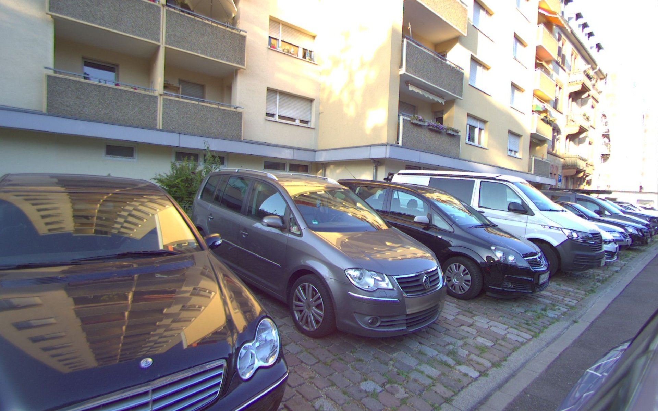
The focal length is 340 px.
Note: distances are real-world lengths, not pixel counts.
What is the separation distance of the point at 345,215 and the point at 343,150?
9168 mm

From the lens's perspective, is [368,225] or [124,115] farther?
[124,115]

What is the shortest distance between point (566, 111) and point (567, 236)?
27.0 metres

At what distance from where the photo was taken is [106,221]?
3748 millimetres

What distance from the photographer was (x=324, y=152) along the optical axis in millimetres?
14061

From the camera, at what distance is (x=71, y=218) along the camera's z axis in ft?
12.4

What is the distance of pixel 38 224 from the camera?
3630mm

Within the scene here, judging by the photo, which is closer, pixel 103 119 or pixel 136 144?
pixel 103 119

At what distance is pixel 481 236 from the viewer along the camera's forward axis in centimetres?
506

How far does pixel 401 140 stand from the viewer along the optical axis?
41.0ft

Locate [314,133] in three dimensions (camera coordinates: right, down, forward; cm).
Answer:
(-46, -293, 1525)

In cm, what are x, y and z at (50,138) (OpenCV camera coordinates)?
(-784, -173, 973)

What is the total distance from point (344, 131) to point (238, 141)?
4.41 m

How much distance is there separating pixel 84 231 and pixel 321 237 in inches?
106

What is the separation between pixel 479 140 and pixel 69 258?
716 inches

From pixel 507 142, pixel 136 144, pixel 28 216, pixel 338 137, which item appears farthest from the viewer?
pixel 507 142

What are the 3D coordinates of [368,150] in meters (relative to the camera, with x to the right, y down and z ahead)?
(1.60, -1.77, 12.22)

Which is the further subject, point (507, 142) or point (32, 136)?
point (507, 142)

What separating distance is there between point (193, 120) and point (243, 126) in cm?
204

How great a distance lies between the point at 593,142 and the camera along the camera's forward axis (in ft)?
105

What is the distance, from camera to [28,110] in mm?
9354

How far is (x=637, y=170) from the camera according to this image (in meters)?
43.7

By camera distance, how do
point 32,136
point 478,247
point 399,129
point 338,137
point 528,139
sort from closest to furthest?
point 478,247
point 32,136
point 399,129
point 338,137
point 528,139
